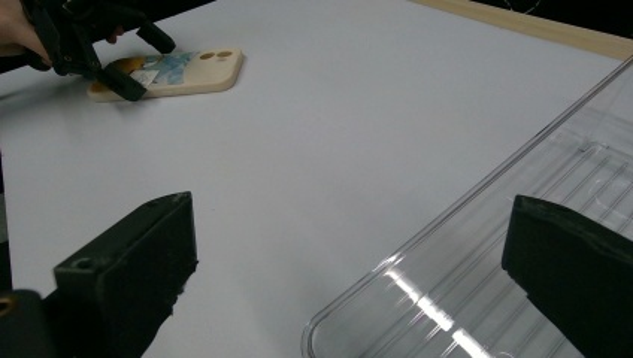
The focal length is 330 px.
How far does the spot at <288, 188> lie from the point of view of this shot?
10 in
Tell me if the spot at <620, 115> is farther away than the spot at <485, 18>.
No
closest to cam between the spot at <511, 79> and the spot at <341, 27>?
The spot at <511, 79>
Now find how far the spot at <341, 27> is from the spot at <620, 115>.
12 in
